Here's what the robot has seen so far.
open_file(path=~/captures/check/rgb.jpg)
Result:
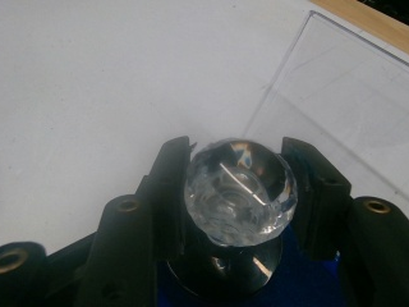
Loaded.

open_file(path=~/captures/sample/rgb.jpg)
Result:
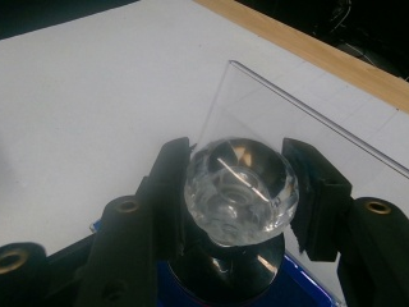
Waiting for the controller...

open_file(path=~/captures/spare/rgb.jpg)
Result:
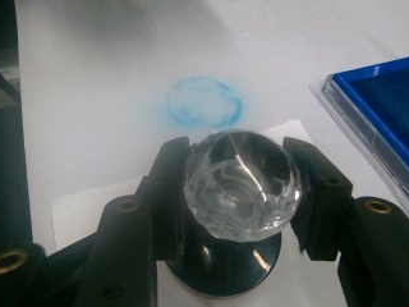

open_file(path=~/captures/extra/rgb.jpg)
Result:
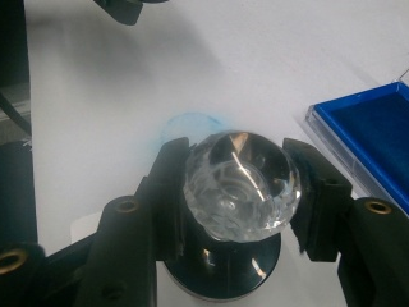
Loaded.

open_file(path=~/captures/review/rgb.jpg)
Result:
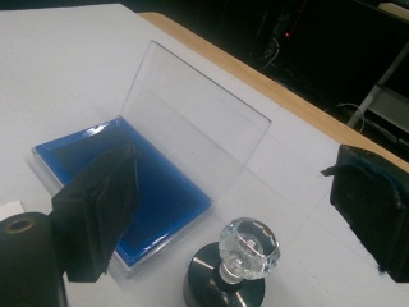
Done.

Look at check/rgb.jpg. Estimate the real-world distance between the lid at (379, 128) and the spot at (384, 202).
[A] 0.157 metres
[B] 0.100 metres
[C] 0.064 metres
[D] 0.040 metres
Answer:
A
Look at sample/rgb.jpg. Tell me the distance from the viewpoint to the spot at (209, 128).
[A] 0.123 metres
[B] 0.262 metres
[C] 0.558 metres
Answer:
B
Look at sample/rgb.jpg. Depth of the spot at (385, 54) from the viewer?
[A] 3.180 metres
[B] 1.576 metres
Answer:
B
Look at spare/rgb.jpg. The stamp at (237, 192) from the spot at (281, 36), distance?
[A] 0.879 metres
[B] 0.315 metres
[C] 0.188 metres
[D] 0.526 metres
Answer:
C
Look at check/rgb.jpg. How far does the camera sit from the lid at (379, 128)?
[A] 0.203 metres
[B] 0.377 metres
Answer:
A
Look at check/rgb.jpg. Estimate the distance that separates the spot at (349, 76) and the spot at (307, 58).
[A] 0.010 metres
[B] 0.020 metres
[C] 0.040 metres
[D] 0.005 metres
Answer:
C
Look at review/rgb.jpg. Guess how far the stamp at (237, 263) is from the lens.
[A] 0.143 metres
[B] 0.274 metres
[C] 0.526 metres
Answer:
A
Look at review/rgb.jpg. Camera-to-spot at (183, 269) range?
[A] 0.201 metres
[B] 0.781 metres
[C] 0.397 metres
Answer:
A
